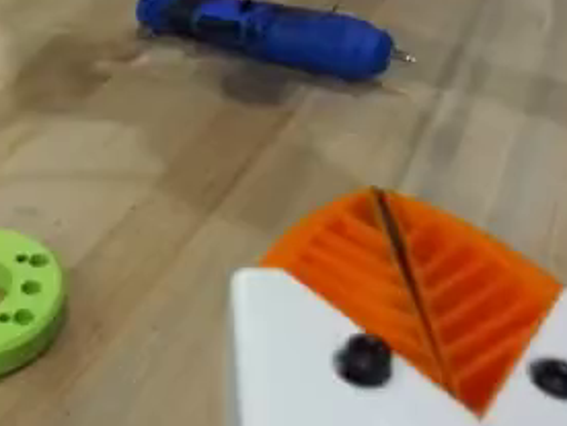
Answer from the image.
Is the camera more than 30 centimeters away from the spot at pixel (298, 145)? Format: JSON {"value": true}
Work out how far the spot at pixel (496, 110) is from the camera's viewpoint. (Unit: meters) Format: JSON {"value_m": 0.59}
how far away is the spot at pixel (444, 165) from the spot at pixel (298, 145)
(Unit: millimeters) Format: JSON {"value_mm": 99}
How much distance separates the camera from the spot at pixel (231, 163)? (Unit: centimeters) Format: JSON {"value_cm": 49}
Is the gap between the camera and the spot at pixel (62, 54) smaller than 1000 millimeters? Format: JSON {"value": true}
